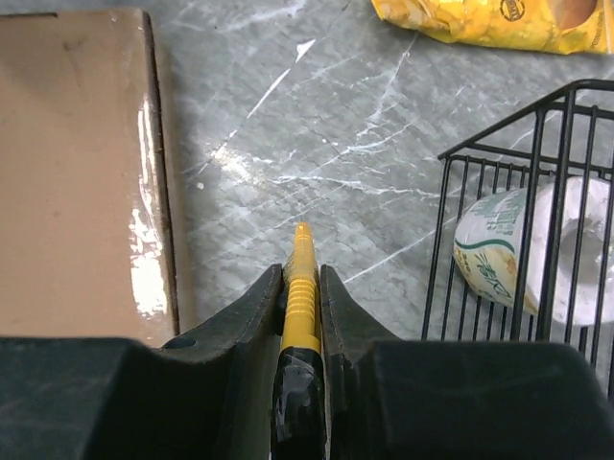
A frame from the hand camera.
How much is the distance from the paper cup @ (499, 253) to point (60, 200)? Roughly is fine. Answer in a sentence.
A string stretched from the paper cup @ (499, 253) to point (60, 200) would measure 32cm.
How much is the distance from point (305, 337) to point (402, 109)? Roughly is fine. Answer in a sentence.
A string stretched from point (305, 337) to point (402, 109) would measure 31cm.
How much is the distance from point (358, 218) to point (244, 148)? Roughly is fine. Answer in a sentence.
A string stretched from point (358, 218) to point (244, 148) would measure 12cm.
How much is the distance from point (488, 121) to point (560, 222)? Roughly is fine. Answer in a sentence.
A string stretched from point (488, 121) to point (560, 222) would measure 21cm.
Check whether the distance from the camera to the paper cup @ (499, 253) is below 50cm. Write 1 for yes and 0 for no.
1
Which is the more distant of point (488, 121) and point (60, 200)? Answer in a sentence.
Of point (488, 121) and point (60, 200), the one with the larger depth is point (488, 121).
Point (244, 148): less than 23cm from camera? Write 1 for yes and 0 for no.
0
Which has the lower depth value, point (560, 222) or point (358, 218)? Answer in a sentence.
Measured from the camera, the closer of point (560, 222) and point (358, 218) is point (560, 222).
